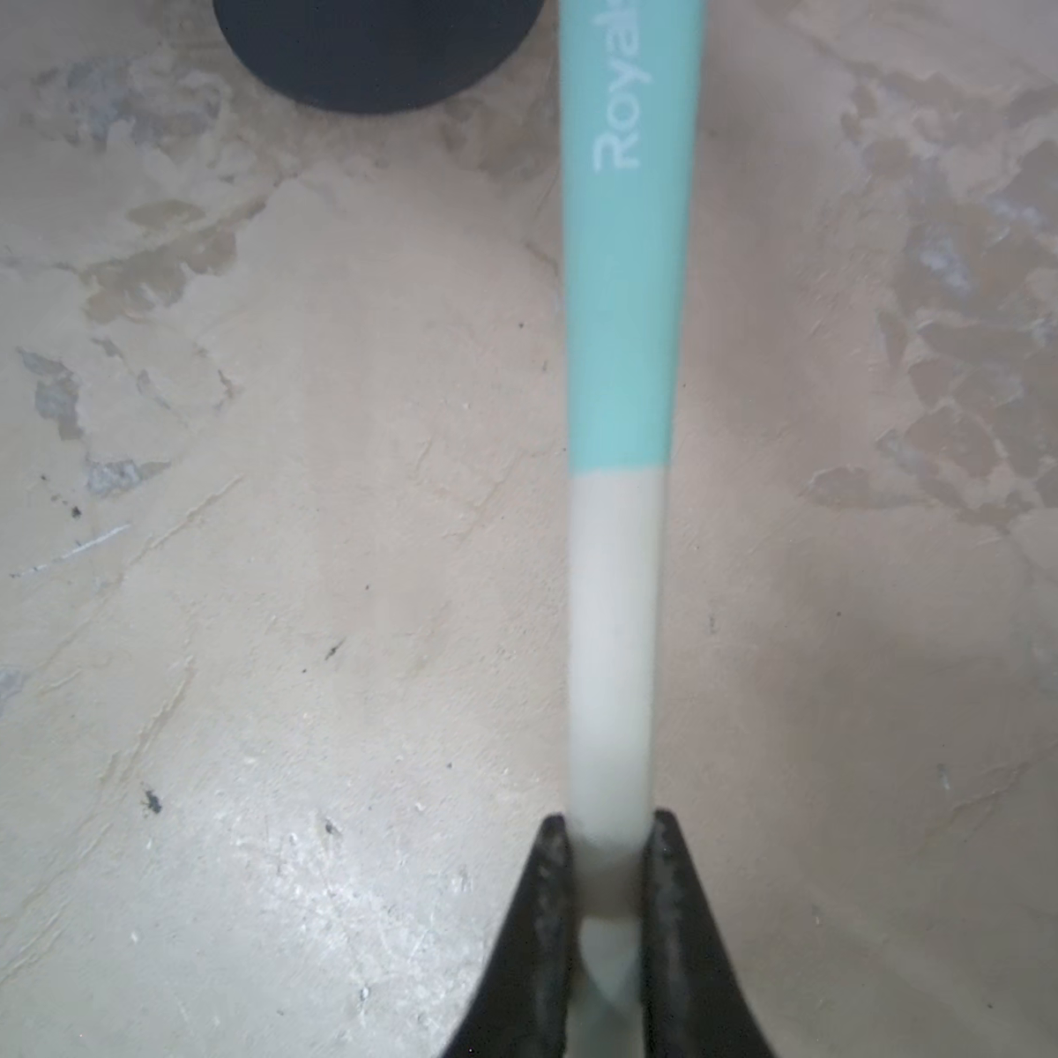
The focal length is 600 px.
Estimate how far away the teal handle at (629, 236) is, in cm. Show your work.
Real size ≈ 1.8 cm
Edges: (563, 236), (686, 236)
Size in pixels = 686 - 563 = 123 px
Depth = focal length · real size / size in pixels = 600 · 1.8 / 123 = 8.8 cm
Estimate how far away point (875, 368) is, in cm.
20.8
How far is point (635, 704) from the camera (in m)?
0.088
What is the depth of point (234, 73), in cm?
24.1
